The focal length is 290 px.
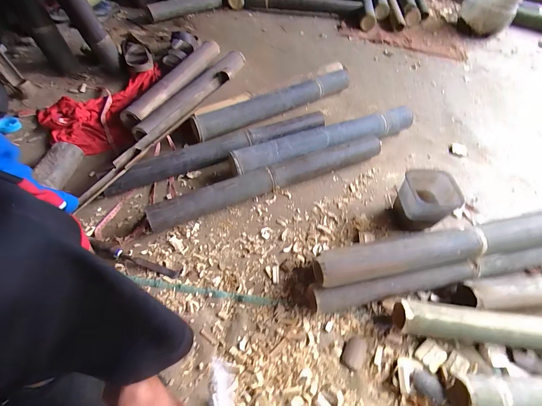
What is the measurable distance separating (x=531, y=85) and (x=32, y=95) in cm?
174.4

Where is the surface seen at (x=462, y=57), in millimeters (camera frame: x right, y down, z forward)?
(762, -581, 1160)

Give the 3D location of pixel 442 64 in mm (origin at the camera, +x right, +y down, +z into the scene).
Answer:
(665, -540, 1131)

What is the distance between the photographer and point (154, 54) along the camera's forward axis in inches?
44.87

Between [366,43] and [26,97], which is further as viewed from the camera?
[366,43]

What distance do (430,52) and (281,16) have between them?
661mm

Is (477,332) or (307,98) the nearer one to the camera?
(477,332)

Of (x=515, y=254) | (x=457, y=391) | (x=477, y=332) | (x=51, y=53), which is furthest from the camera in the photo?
(x=51, y=53)

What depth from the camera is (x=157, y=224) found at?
67.1cm

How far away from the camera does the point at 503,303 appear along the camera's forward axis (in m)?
0.579

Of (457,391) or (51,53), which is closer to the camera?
(457,391)

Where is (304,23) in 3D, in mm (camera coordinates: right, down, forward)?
(153, -820, 1328)

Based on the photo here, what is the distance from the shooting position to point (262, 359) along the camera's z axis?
540mm

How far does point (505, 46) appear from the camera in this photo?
119.2 centimetres

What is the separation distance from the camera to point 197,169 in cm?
80.7

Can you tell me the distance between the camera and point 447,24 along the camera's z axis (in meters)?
1.233

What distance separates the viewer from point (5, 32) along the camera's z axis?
110.0 cm

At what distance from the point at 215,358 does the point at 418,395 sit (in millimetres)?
360

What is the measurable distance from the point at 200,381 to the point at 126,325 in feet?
0.998

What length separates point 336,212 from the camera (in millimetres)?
753

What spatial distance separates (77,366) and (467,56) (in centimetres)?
149.0

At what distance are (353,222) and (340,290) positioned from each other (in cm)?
21.8

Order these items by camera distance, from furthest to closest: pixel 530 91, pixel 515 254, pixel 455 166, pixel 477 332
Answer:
pixel 530 91 → pixel 455 166 → pixel 515 254 → pixel 477 332
